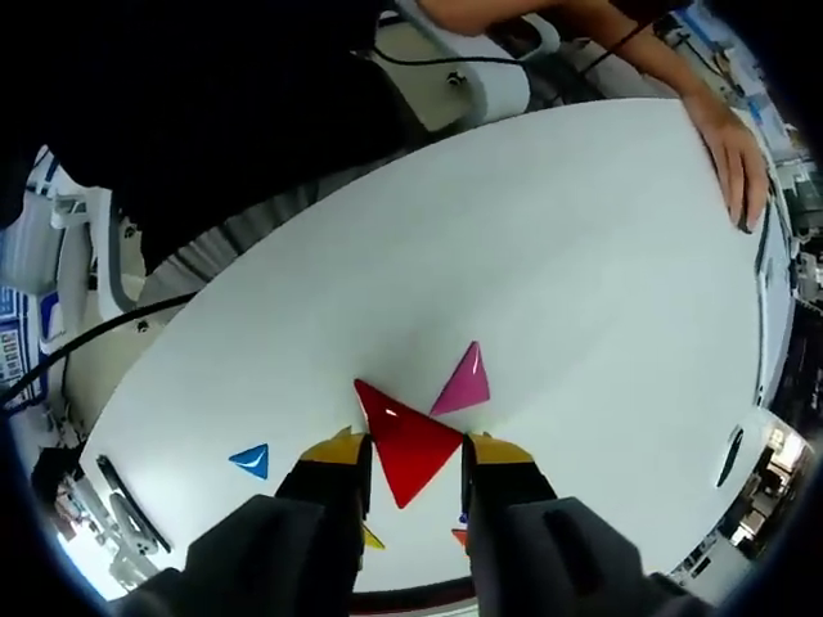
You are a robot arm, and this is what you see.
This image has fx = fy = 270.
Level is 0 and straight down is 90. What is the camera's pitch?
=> 86°
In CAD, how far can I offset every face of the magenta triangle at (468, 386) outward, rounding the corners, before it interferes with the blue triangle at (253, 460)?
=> 9.5 centimeters
